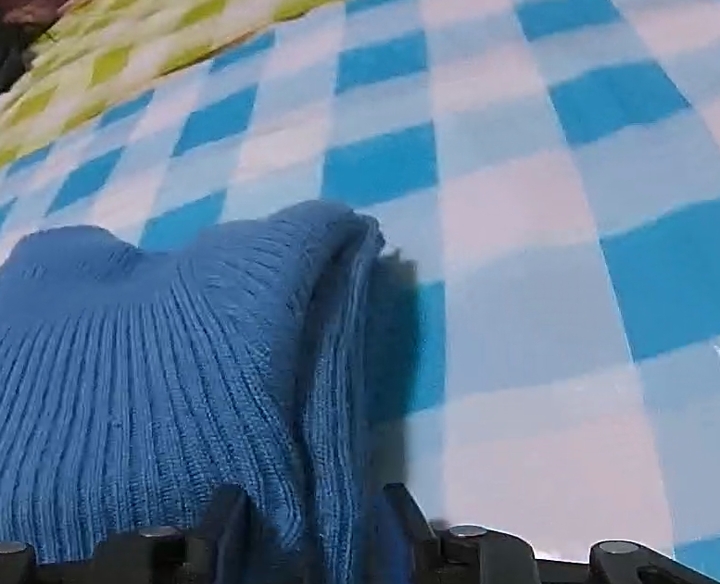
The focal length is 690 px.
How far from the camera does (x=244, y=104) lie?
1.375 feet

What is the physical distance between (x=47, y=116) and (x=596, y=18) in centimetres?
51.7

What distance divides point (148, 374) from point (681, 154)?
0.195 metres

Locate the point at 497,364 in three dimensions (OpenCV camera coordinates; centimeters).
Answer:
(4.1, 2.1, 20.1)

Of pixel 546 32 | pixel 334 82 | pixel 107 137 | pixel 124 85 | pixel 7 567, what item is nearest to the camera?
pixel 7 567

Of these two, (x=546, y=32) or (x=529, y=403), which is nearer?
(x=529, y=403)

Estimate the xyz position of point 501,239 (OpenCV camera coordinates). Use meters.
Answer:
(0.050, -0.019, 0.238)

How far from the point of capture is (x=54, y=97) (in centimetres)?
65.1

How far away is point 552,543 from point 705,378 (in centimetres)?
6.0

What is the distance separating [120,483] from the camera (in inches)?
5.39

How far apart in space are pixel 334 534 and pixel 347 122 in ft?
0.852

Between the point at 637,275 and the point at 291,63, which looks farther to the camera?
the point at 291,63

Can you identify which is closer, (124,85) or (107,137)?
(107,137)

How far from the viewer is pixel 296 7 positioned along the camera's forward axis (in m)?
0.505

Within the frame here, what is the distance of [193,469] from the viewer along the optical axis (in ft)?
0.441

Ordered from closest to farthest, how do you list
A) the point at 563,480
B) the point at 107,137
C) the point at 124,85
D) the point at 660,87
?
the point at 563,480, the point at 660,87, the point at 107,137, the point at 124,85

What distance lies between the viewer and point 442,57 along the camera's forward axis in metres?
0.360

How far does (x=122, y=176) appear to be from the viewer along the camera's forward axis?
42.3 centimetres

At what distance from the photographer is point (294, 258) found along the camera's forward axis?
0.174 metres

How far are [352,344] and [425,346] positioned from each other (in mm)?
59

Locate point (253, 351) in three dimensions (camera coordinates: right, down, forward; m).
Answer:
(-0.024, 0.013, 0.152)

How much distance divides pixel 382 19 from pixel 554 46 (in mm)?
142

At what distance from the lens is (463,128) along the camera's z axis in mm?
303
